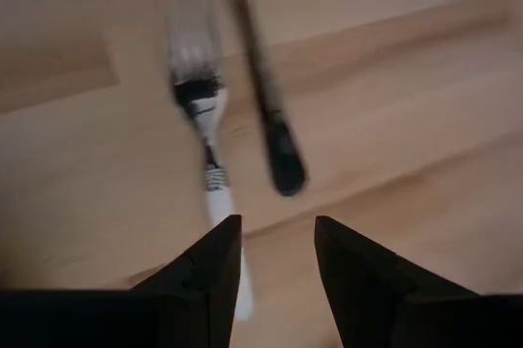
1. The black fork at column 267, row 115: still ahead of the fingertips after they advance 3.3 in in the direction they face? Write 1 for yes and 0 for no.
0
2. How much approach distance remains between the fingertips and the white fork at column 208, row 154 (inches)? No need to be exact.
Close to 2 in.
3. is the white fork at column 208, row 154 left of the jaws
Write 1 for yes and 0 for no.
1
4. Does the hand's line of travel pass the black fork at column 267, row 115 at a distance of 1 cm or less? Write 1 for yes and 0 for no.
0
